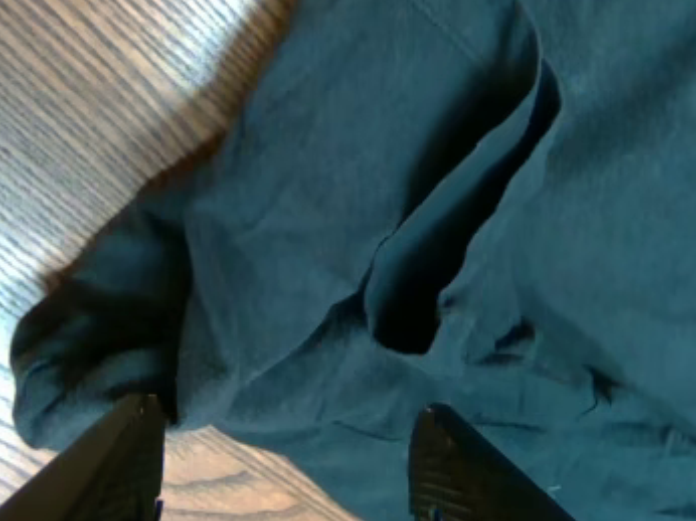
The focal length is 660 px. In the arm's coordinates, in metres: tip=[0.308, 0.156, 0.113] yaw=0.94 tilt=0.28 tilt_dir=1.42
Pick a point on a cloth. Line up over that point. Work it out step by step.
Cloth: at (552, 214)
Spot straight below the gripper: (198, 192)
Gap right in the picture ≈ 0.133 m
Gap up in the picture ≈ -0.022 m
Picture right, in the arm's axes = (cos(yaw), sin(yaw)) = (cos(0.94), sin(0.94)) = (0.590, 0.808)
Picture up, in the arm's axes = (-sin(yaw), cos(yaw)) = (-0.808, 0.590)
Move = gap right × picture right + gap up × picture up = 0.133 × (0.590, 0.808) + (-0.022) × (-0.808, 0.590) = (0.096, 0.094) m
Target = tip + move = (0.308, 0.156) + (0.096, 0.094) = (0.404, 0.250) m
Distance to move = √(0.096² + 0.094²) = 0.134 m
Lined up before moving (within 0.02 m)? 0.134 ≥ 0.02, so no
